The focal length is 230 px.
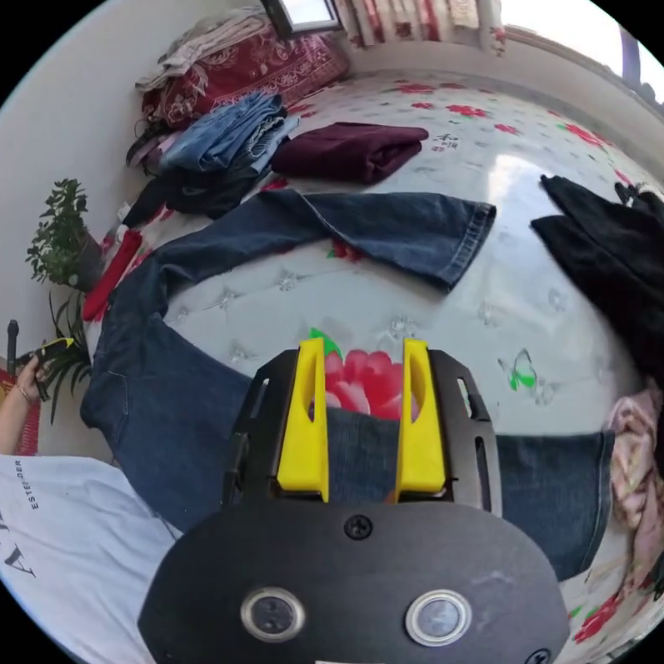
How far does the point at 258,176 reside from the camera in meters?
0.500

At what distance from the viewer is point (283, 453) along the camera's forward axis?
0.217 ft

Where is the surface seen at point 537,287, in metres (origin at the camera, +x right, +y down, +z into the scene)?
(0.277, -0.067, 0.241)

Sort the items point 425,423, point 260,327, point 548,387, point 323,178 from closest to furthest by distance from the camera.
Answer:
point 425,423 → point 548,387 → point 260,327 → point 323,178

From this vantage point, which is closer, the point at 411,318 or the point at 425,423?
the point at 425,423

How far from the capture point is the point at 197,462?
257mm

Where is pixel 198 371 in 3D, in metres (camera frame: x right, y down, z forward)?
(-0.197, 0.056, 0.315)

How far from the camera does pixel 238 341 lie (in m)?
0.333

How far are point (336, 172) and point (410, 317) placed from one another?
33.3 centimetres

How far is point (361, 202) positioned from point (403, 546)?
1.297 ft

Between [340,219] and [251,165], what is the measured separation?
33.0 cm

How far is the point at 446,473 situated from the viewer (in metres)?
0.055

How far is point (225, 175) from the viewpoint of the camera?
46.9cm

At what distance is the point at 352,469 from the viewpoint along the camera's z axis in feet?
0.701

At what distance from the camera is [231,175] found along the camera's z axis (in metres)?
0.474

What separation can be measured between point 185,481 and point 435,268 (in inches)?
17.48

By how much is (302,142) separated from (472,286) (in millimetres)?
485

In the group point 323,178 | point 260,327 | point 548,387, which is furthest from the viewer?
point 323,178

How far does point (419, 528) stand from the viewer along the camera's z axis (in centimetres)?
3.9

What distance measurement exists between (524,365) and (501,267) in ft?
0.461

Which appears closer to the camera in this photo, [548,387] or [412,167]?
[548,387]

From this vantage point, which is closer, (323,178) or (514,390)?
(514,390)

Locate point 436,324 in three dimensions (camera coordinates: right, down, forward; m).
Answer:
(0.123, -0.010, 0.262)
